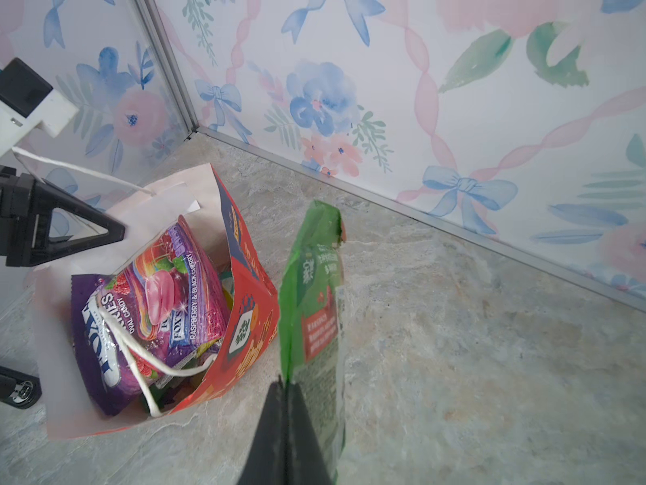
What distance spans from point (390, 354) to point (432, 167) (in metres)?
0.318

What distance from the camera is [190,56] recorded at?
585mm

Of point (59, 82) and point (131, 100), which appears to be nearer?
point (59, 82)

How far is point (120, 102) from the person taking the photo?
554mm

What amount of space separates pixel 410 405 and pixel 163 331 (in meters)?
0.351

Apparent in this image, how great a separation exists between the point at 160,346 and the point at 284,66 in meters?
0.494

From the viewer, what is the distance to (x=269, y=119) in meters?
0.611

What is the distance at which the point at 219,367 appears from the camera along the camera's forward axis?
209 millimetres

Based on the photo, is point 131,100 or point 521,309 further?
point 131,100

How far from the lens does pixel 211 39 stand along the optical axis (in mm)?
530

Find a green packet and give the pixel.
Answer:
[313, 294]

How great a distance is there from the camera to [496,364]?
17.49 inches

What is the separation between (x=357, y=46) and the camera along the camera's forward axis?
0.434 m

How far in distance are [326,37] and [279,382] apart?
1.642 ft

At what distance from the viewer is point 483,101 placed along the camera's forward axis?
422mm

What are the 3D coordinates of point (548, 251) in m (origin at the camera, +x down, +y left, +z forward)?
(0.015, -0.396, 0.549)

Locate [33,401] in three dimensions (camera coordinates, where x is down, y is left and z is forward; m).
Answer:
(0.232, 0.448, 0.362)

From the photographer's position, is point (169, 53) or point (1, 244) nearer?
point (1, 244)
